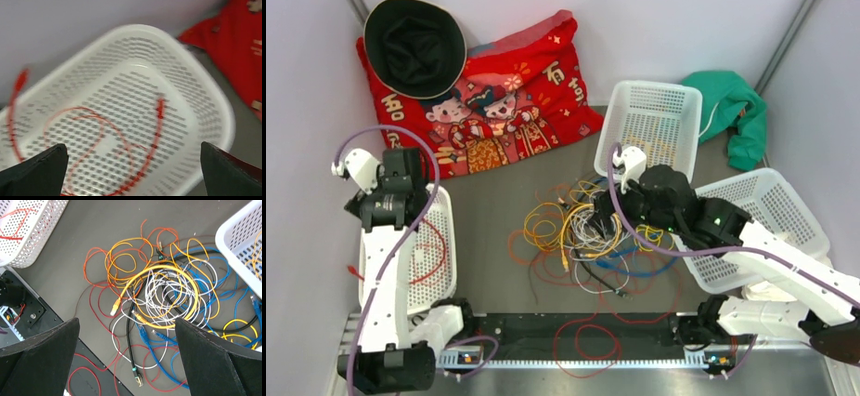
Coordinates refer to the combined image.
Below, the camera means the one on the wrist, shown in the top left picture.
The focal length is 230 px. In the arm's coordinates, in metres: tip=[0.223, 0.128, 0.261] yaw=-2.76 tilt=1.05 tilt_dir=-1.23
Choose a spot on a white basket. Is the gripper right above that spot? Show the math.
White basket: pixel (216, 104)
Where the gripper would land: (123, 156)
Error right in the picture ≈ 0.132 m
Error up in the picture ≈ 0.072 m
Picture right, in the arm's axes = (cos(yaw), sin(yaw)) = (cos(-2.76), sin(-2.76)) = (-0.928, -0.372)
Picture up, in the arm's axes = (-sin(yaw), cos(yaw)) = (0.372, -0.928)
Move = error right * picture right + error up * picture up = 0.132 * (-0.928, -0.372) + 0.072 * (0.372, -0.928) = (-0.096, -0.116) m
Goal = tip + move = (0.223, 0.128) + (-0.096, -0.116) = (0.127, 0.012) m
Length of the move = sqrt((-0.096)^2 + (-0.116)^2) = 0.151 m
Lined up (within 0.02 m)? 0.151 >= 0.02, so no
